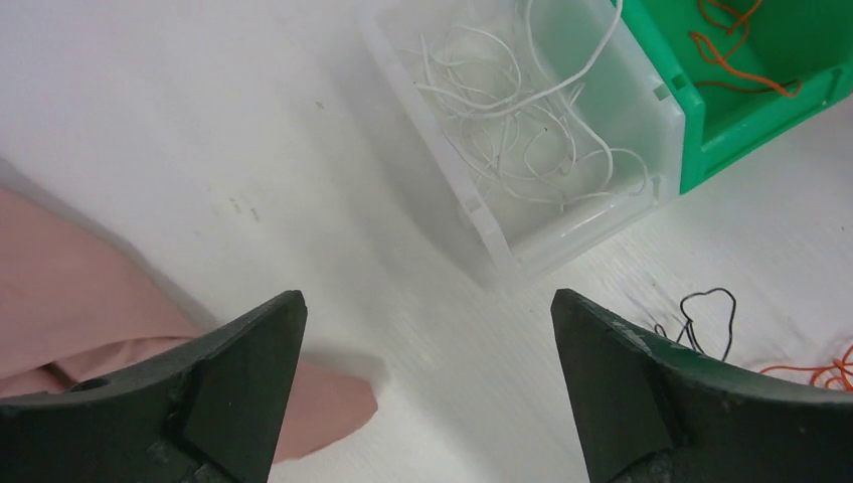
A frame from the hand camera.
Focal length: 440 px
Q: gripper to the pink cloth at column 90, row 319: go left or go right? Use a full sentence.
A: In the photo, the pink cloth at column 90, row 319 is found to the left of the gripper.
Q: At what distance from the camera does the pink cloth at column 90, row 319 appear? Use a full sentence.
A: The camera is separated from the pink cloth at column 90, row 319 by 26.5 centimeters.
